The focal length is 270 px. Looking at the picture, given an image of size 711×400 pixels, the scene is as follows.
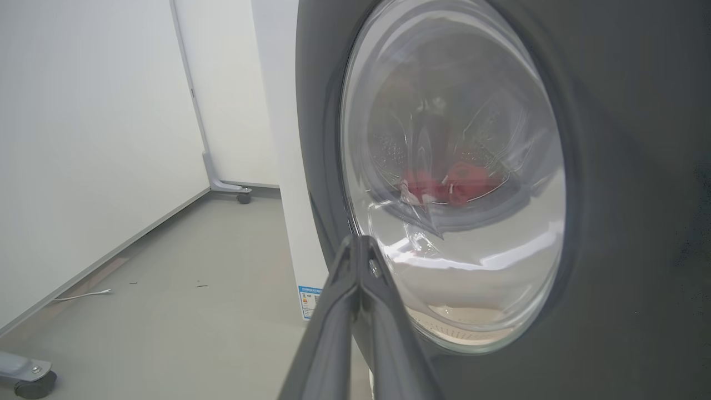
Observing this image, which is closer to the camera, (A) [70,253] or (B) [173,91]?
(A) [70,253]

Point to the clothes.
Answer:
(450, 186)

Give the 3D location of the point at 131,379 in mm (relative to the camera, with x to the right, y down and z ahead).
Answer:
(-380, 283, 439)

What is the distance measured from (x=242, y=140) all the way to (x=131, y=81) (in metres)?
0.380

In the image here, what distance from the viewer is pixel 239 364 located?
489 mm

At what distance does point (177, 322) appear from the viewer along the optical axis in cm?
53.5

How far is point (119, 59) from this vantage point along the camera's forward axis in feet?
2.512

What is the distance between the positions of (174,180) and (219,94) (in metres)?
0.363

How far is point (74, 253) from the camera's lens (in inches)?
26.91

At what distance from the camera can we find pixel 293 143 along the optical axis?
0.431 metres

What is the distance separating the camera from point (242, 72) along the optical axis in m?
0.955

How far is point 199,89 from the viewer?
40.05 inches

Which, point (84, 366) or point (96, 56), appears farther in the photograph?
point (96, 56)

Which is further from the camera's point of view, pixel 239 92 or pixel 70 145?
pixel 239 92

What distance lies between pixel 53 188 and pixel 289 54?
0.773m

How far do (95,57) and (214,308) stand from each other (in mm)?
768

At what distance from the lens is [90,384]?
42.0 centimetres

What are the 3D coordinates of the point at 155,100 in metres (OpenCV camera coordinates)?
(-0.680, -0.378, 0.896)
